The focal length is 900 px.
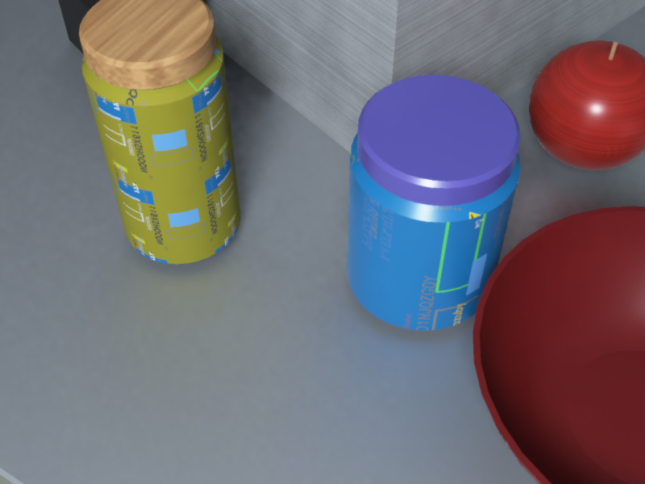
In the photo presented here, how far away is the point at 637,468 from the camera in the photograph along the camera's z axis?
1.305ft

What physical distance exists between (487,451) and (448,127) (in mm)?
147

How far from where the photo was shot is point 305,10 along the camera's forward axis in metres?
0.484

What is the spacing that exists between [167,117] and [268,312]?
119mm

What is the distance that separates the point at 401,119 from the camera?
1.275 ft

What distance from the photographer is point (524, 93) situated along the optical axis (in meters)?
0.561

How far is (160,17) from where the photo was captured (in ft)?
1.276

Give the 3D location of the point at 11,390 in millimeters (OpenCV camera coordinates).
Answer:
(-148, 71, 428)

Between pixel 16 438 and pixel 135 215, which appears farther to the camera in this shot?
pixel 135 215

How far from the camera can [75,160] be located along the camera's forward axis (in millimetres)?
524

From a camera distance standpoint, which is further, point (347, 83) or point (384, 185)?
point (347, 83)

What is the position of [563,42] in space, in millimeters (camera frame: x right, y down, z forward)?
(152, -126, 564)

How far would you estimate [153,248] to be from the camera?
0.461 meters

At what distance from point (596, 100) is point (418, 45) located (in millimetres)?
99

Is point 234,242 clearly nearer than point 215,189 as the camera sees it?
No

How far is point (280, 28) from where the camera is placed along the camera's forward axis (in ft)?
1.689

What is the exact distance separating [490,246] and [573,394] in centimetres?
8.3
